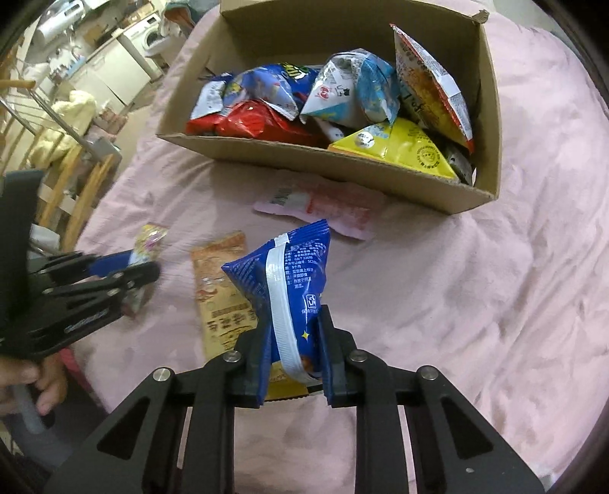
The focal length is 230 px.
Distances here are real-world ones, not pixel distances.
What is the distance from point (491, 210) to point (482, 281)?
2.87 inches

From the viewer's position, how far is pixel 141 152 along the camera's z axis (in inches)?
12.64

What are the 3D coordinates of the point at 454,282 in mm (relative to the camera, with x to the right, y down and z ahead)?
(126, 24, 154)

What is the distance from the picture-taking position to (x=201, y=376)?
6.5 cm

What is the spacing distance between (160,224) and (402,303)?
0.259m

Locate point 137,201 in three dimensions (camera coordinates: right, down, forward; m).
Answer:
(-0.217, -0.070, 0.266)

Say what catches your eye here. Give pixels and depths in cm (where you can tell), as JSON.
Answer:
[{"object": "cardboard box", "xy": [311, 160]}, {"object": "pale pink packet", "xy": [324, 207], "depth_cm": 19.5}, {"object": "blue snack bag", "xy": [290, 288], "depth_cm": 10.9}]

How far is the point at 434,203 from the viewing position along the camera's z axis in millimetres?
160

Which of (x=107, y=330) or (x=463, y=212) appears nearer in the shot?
(x=463, y=212)

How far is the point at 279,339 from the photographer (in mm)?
99

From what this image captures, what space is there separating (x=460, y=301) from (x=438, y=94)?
0.502 feet

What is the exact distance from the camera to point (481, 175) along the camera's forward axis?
115 millimetres

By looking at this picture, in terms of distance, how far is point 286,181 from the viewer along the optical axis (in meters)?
0.217

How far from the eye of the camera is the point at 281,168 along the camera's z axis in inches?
8.62

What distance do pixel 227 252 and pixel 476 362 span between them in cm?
22.9

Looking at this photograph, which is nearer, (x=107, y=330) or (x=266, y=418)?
(x=266, y=418)

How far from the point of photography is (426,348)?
14.2 cm

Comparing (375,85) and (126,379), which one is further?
(126,379)
